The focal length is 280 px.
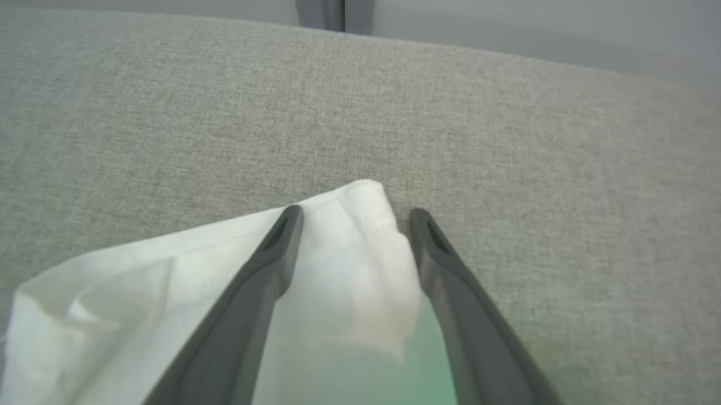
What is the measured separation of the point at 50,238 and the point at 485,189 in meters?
0.170

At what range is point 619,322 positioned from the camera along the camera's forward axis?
9.9 cm

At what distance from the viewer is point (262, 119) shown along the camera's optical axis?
0.122 m

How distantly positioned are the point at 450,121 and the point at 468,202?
0.038m

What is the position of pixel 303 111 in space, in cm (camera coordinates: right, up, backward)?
(-2.5, 4.0, -12.4)

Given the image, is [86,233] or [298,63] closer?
[86,233]

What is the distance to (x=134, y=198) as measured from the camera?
4.22 inches

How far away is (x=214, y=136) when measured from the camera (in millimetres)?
118

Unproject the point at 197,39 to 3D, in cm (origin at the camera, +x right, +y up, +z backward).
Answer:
(-8.1, 8.0, -13.5)

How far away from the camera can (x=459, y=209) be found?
10.8 cm

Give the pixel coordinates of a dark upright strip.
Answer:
(332,13)

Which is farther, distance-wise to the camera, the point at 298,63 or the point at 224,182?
the point at 298,63

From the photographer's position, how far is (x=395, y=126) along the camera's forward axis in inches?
4.80

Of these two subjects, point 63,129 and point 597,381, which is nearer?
point 597,381

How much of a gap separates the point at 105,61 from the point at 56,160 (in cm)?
5.5

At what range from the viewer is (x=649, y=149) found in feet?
0.404

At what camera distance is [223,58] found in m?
0.132

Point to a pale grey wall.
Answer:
[535, 28]

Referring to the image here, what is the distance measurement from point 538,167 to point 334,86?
0.097m
